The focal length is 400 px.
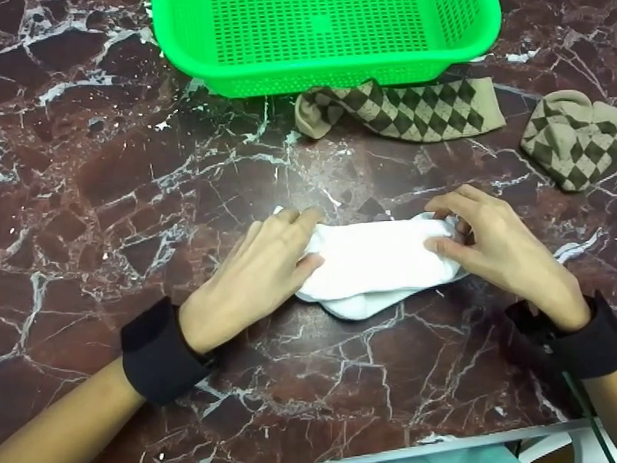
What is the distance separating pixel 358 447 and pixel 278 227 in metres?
0.25

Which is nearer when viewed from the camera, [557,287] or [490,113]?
[557,287]

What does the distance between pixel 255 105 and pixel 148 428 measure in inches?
14.99

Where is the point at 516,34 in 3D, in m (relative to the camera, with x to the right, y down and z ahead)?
(0.295, -0.280, 0.561)

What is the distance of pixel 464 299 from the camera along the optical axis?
461mm

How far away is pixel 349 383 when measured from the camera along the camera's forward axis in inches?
16.99

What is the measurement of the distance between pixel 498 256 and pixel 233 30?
42.8 centimetres

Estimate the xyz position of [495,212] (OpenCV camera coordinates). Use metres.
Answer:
(0.172, -0.018, 0.361)

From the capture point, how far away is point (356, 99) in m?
0.46

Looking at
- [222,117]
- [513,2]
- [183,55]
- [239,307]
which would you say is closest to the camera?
[239,307]

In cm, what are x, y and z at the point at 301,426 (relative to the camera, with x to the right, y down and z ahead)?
(-0.7, 20.3, 41.9)

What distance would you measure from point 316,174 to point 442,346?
249 millimetres

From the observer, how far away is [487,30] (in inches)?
17.65

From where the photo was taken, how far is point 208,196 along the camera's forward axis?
18.97 inches

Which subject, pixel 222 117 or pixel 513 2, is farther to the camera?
pixel 513 2

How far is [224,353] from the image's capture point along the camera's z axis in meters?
0.43

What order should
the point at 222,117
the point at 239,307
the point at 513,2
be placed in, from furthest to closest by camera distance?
the point at 513,2, the point at 222,117, the point at 239,307

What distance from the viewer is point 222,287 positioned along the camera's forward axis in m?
0.34

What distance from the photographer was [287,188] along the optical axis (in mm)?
488

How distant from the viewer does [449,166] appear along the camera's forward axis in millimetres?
502

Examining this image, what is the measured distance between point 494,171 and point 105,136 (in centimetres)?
47.7

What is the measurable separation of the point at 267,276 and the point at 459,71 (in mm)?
404
